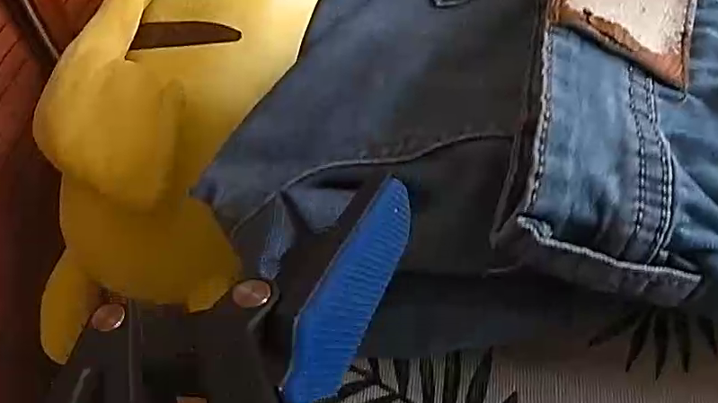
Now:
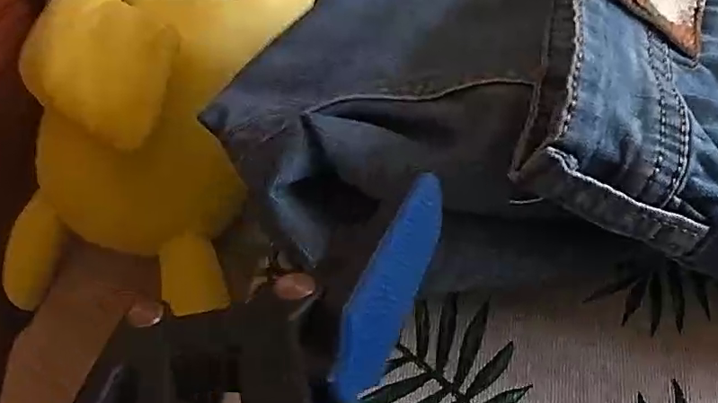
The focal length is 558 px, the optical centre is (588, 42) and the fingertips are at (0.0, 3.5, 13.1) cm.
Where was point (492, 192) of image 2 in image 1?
[472, 258]
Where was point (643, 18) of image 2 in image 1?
[623, 55]
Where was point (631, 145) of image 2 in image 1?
[608, 205]
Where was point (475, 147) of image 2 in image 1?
[456, 207]
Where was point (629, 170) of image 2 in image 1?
[608, 230]
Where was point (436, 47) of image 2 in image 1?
[416, 101]
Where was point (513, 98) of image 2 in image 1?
[493, 152]
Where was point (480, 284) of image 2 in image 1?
[479, 339]
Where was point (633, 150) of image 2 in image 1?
[610, 210]
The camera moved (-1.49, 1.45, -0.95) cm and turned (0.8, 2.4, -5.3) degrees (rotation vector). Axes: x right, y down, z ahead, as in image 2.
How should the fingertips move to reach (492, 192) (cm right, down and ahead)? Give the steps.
Match in image 1: (472, 258)
Lens distortion: too large to triangulate
Depth ≈ 14.5 cm
Right of the camera = (x − centre x) × depth ÷ focal length = (492 − 588) × 14.5 ÷ 558 = -2.5 cm
Down from the camera = (y − centre y) × depth ÷ focal length = (192 − 42) × 14.5 ÷ 558 = 3.9 cm
Offset = (right, down, depth) − fingertips = (-2.5, 3.9, 14.5) − (0.0, 3.5, 13.1) = (-2.5, 0.4, 1.4) cm
Between the fingers? maybe
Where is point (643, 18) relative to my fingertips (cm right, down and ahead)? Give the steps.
Match in image 1: (623, 55)
Lens distortion: small
Corrected for the turn = (623, 55) rotated by (-0.8, -2.4, 5.3) degrees = (598, 65)
Disparity in y = 65 − 18 = 47 px
Pixels from centre = 65 − 42 = 23 px
Depth = (focal length × move down − pixels from centre × move ahead) ÷ disparity = (558 × 1.45 − 23 × (-0.95)) ÷ 47 = (809.1 − (-21.85)) ÷ 47 = 830.95 ÷ 47 = 17.7 cm
Right of the camera = (x − centre x) × depth ÷ focal length = (643 − 588) × 17.7 ÷ 558 = 1.7 cm
Down from the camera = (y − centre y) × depth ÷ focal length = (18 − 42) × 17.7 ÷ 558 = -0.8 cm
Offset = (right, down, depth) − fingertips = (1.7, -0.8, 17.7) − (0.0, 3.5, 13.1) = (1.7, -4.3, 4.6) cm
Between the fingers? no
